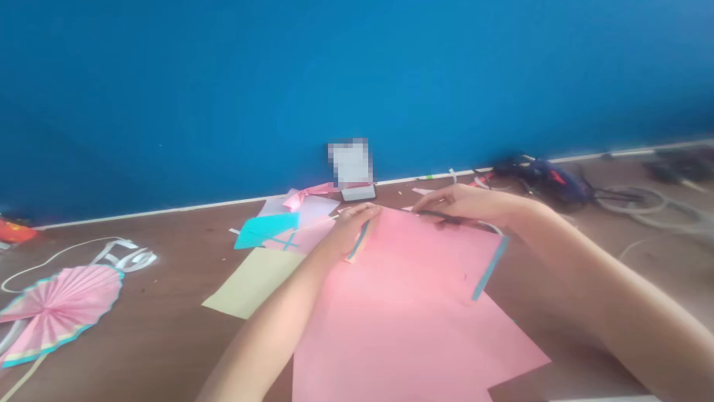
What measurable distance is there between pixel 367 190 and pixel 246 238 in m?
0.283

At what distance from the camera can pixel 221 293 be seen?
389 millimetres

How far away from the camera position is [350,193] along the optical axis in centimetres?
53.4

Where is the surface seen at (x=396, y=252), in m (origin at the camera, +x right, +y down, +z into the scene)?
(0.066, 0.113, 0.389)

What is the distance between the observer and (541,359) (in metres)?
0.243

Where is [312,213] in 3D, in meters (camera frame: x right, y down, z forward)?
(-0.099, 0.037, 0.533)

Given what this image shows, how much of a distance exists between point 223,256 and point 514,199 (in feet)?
1.651

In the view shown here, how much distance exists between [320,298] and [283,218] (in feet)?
0.845

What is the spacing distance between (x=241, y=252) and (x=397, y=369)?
368 mm

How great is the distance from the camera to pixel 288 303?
0.301 m

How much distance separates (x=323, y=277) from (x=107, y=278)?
0.435 meters

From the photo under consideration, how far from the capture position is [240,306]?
35.8 centimetres

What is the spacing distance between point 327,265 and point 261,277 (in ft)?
0.413

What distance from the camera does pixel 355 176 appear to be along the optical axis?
534 millimetres

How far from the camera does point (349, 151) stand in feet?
1.739

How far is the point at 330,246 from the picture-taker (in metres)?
0.382

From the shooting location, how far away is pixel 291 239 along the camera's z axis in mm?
472

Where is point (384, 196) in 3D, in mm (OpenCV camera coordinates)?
(62, -12, 535)
